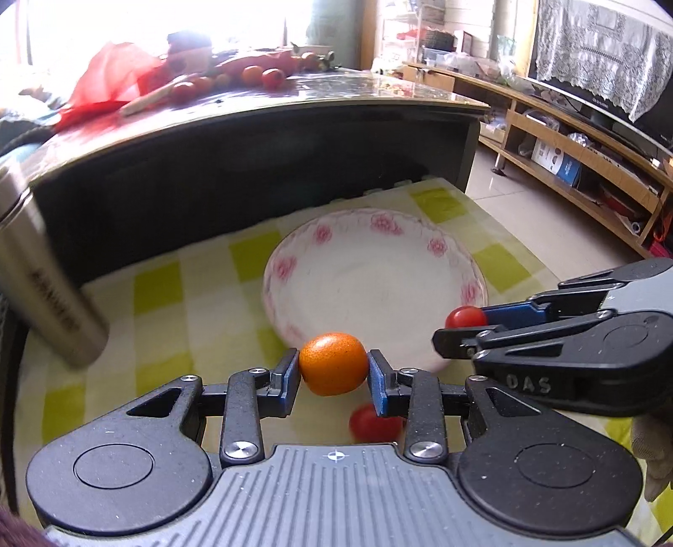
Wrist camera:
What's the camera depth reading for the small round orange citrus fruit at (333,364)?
about 12.9 centimeters
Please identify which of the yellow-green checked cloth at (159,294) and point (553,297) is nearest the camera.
point (553,297)
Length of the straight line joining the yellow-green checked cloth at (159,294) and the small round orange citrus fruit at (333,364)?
about 21.9 centimeters
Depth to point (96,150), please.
about 19.0 centimeters
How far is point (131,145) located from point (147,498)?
about 26.5 centimeters
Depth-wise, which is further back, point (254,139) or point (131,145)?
point (254,139)
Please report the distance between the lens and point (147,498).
about 4.0 centimeters
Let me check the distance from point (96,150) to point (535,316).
about 34.4 centimeters
